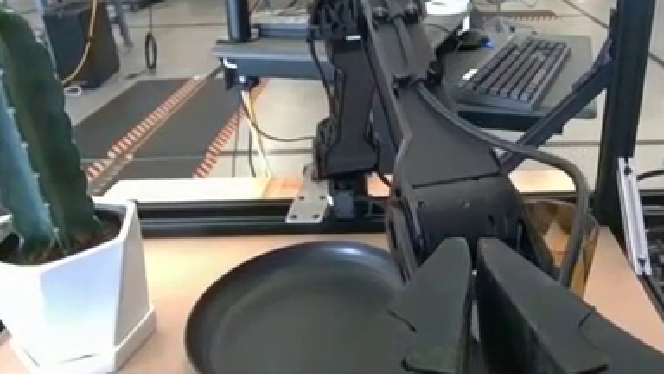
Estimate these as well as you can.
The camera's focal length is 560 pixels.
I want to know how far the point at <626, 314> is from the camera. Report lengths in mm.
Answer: The point at <626, 314> sits about 638 mm away.
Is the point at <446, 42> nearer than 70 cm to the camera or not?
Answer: no
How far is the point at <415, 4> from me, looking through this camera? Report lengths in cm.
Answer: The point at <415, 4> sits about 40.7 cm away.
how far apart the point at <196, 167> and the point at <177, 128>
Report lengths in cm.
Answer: I'd say 60.7 cm.
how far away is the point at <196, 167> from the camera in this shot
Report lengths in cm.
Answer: Close to 315.2 cm.
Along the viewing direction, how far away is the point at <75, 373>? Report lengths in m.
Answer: 0.619 m from the camera.
